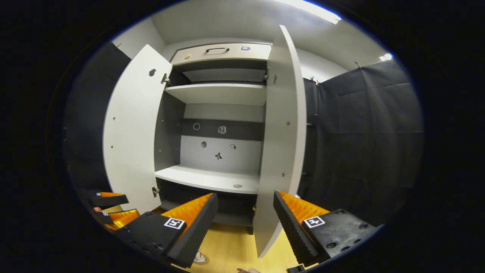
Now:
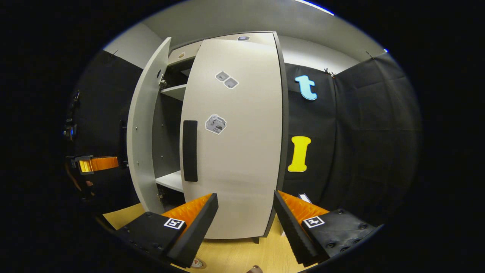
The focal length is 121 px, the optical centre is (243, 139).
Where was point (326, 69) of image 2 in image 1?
[311, 78]
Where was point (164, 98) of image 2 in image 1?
[166, 95]
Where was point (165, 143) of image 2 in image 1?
[163, 138]
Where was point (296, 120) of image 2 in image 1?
hidden
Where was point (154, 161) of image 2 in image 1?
[155, 155]
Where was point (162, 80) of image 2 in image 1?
[167, 79]
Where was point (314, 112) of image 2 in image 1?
hidden
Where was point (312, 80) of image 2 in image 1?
hidden
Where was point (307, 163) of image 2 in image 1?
hidden
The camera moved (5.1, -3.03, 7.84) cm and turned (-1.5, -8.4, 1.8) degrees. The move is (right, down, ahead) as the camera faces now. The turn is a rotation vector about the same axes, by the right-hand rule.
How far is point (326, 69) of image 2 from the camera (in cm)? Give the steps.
Same point in image 1: (311, 78)
Lens distortion: too large to triangulate
Depth by eye ≈ 93.7 cm
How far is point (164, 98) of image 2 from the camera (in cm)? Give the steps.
Same point in image 1: (166, 95)
Lens distortion: too large to triangulate
Depth by eye ≈ 45.2 cm
